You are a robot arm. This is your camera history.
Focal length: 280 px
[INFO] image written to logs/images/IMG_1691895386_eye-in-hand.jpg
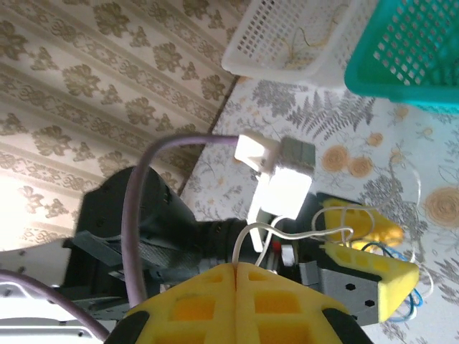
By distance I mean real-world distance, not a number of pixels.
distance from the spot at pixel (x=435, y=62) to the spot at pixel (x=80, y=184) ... 26.7 in
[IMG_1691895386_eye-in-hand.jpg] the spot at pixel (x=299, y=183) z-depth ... 6.7 in
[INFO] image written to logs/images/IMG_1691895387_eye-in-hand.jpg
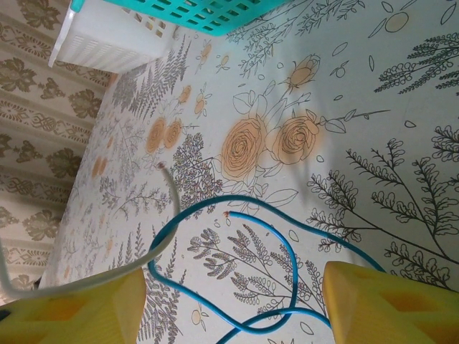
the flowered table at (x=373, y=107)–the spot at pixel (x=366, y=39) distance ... 1.4 in
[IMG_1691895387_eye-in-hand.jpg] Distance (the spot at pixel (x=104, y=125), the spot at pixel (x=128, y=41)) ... 9.4 in
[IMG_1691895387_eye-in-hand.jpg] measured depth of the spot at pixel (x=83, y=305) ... 2.8 in
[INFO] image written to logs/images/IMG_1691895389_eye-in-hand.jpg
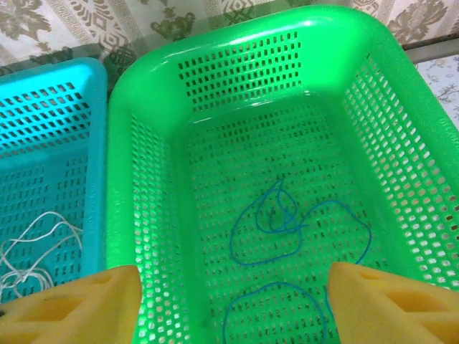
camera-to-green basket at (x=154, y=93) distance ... 11.8 in
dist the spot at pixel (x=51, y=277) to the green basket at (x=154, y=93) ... 9.0 in
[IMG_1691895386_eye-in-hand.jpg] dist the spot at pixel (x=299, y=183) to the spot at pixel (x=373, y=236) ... 3.7 in
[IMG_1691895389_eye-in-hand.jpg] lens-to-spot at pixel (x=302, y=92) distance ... 13.3 in
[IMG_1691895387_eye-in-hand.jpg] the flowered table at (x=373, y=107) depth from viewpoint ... 4.5 in
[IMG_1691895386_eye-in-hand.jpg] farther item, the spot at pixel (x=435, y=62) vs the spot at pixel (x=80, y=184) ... the spot at pixel (x=80, y=184)
